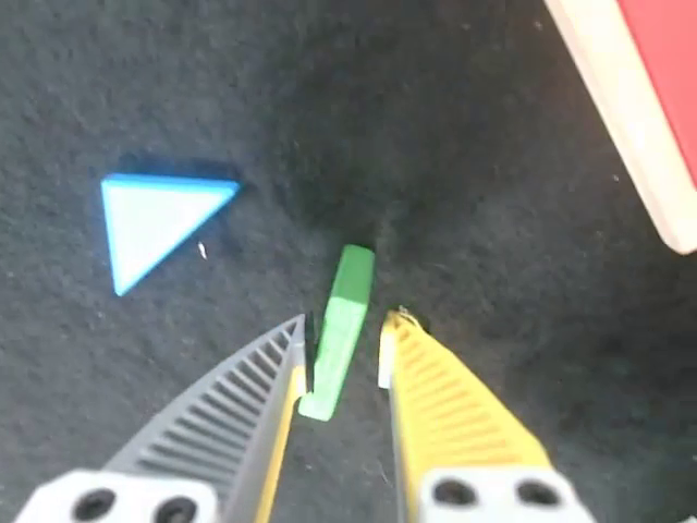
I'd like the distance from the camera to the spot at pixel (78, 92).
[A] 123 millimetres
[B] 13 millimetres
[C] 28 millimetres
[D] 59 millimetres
A

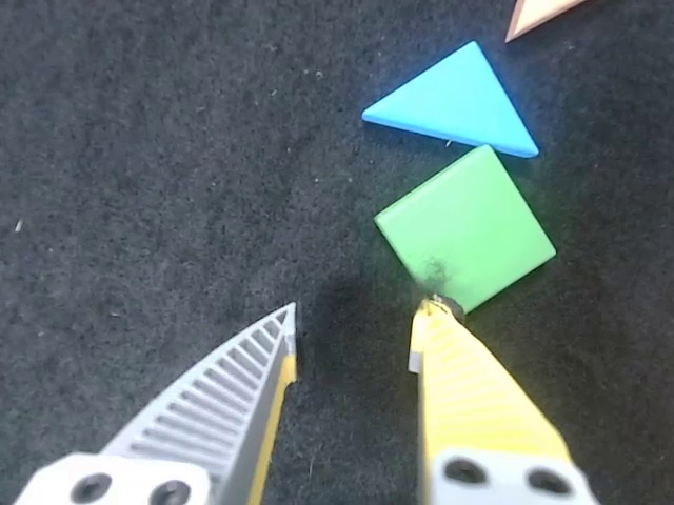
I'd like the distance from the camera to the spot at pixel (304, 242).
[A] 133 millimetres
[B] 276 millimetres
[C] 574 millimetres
A

